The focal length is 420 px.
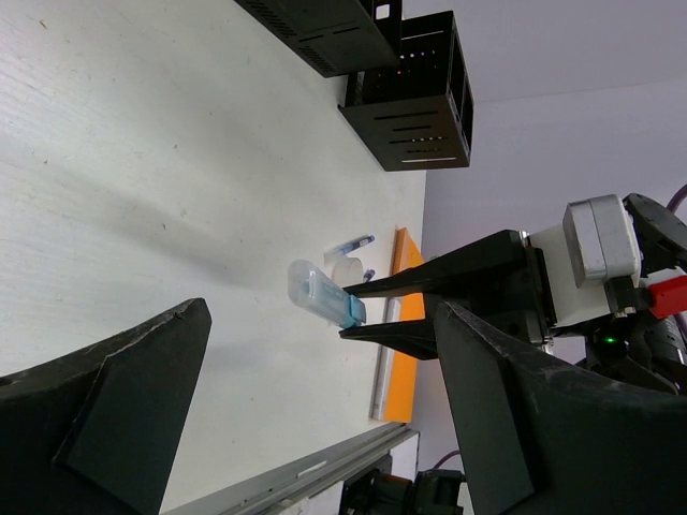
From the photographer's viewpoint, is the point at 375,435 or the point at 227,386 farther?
the point at 375,435

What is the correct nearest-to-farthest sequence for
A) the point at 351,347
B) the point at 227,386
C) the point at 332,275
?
the point at 227,386
the point at 332,275
the point at 351,347

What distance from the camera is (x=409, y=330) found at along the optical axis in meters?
0.275

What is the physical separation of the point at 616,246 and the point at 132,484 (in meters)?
0.223

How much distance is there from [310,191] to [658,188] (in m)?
0.723

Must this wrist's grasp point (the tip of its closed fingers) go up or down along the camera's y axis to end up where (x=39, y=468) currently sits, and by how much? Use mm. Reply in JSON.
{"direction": "down", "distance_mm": 17}

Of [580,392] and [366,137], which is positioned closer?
[580,392]

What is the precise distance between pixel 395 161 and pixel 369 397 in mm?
357

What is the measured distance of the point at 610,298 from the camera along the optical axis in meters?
0.215

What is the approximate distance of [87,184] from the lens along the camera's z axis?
0.228m

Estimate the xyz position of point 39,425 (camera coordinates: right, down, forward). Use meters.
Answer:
(-0.048, 0.026, 0.067)

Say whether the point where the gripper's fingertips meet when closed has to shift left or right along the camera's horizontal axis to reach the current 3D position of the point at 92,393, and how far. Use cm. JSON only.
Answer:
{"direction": "left", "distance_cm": 4.2}

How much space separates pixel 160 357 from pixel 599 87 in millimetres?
1020

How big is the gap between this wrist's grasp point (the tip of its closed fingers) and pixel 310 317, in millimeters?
316

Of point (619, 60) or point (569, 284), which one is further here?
point (619, 60)

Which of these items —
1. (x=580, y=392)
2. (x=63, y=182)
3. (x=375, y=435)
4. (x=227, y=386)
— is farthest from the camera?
(x=375, y=435)

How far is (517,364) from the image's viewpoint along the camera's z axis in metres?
0.086

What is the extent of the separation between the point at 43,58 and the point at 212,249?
0.154 m

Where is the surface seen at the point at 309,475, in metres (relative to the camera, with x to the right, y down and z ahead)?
(-0.029, 0.245, 0.478)

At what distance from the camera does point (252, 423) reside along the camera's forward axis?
0.371 metres

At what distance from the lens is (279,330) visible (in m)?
0.407

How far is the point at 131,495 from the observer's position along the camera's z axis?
97 mm

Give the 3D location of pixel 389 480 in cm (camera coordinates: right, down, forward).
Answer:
(7.7, 31.6, 60.4)

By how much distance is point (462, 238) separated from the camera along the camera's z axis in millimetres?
924

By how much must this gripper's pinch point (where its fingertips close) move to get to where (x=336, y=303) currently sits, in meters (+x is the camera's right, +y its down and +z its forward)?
(0.006, 0.008, 0.099)

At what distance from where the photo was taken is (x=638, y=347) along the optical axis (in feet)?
0.985

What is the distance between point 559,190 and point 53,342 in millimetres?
903
